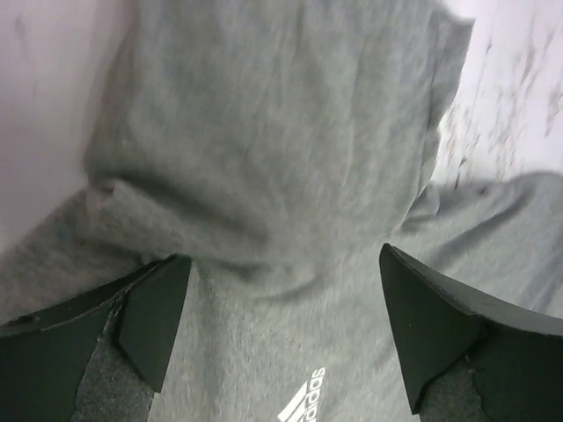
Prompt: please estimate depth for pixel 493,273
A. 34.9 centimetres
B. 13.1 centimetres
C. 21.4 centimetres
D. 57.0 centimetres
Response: A.

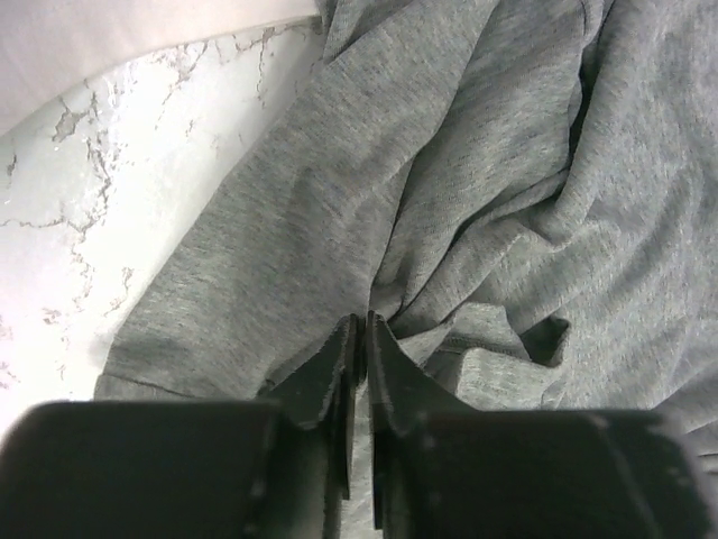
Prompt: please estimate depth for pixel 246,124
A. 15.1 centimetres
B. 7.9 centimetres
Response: A.

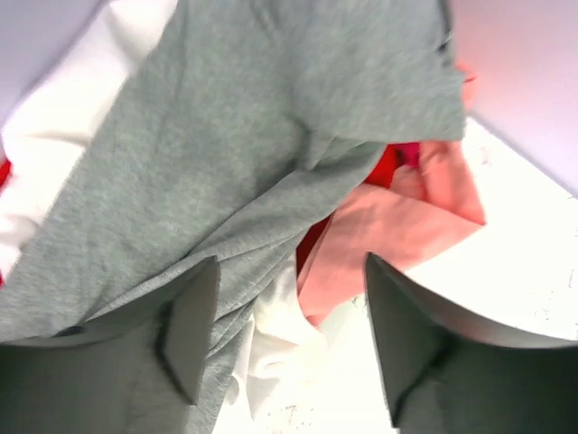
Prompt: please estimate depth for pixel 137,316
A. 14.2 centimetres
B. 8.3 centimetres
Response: B.

